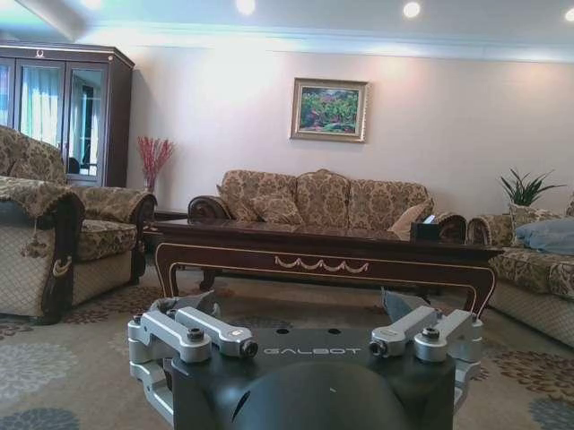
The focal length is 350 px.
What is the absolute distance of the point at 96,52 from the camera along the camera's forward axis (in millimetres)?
3404

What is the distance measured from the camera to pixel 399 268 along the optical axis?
1693 millimetres

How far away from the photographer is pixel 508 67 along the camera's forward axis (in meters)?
3.610

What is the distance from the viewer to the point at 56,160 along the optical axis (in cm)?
242.4

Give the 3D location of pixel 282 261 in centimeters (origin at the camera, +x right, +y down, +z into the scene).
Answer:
(0.0, 21.4, 172.7)

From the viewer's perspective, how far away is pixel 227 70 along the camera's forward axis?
3.776m

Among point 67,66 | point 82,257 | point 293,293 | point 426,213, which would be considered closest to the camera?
point 82,257

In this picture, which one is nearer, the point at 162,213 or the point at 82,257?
the point at 82,257

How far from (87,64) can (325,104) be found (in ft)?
7.920

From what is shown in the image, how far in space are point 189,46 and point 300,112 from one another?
140.6 cm

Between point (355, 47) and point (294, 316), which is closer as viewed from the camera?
point (294, 316)

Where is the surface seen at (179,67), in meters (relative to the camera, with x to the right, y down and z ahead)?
(-1.122, -1.633, 3.805)

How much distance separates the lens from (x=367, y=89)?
3.677 meters

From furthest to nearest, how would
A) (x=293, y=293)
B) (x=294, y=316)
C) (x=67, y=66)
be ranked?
(x=67, y=66) > (x=293, y=293) > (x=294, y=316)

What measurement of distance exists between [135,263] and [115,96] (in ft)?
6.650

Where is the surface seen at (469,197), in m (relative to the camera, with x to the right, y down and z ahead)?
(1.941, -0.208, 3.642)

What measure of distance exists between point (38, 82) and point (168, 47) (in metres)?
1.359

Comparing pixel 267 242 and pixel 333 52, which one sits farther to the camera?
pixel 333 52

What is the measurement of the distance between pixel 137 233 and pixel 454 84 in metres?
3.391

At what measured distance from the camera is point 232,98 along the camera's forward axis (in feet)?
12.420

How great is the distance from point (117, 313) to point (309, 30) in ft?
10.806

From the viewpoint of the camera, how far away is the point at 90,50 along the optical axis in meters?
3.406

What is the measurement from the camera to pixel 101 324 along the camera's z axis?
1.692 m
